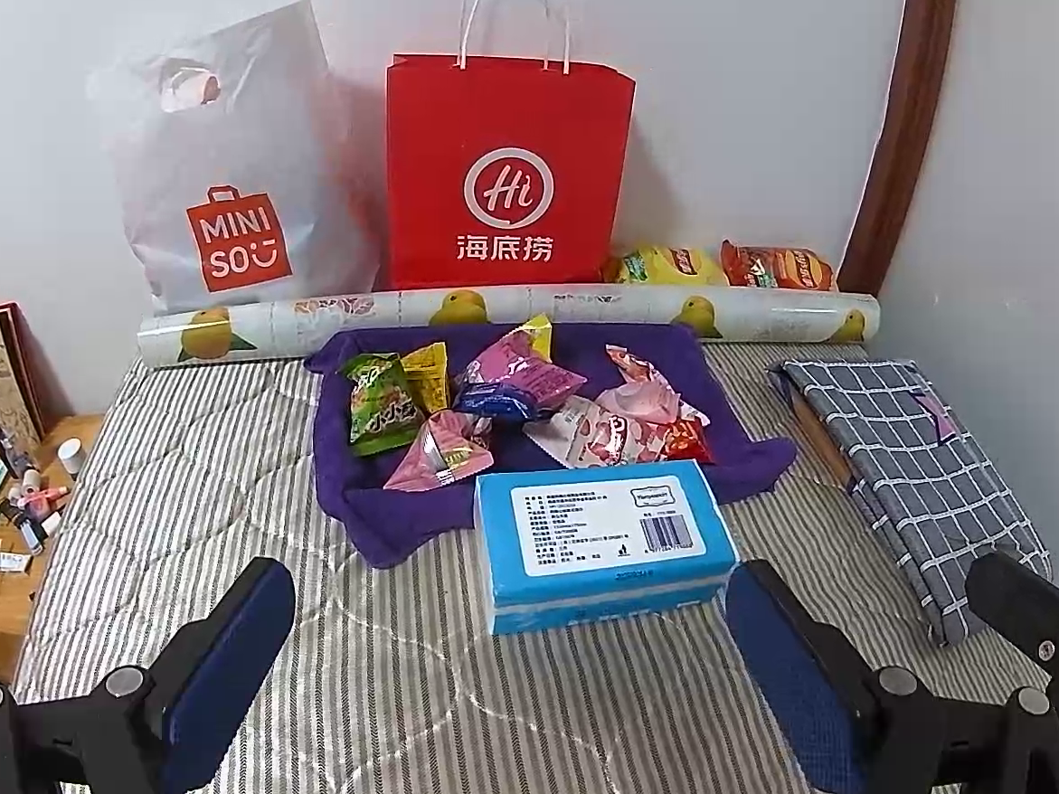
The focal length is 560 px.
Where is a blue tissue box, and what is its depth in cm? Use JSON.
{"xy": [592, 542], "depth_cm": 32.1}
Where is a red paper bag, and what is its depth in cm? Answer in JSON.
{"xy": [507, 155], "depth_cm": 47.3}
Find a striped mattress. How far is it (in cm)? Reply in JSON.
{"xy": [421, 787], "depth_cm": 25.0}
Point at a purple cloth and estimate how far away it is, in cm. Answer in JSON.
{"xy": [386, 525], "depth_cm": 35.8}
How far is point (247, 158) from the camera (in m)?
0.398
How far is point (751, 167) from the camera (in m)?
0.644
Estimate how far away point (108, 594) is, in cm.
30.6
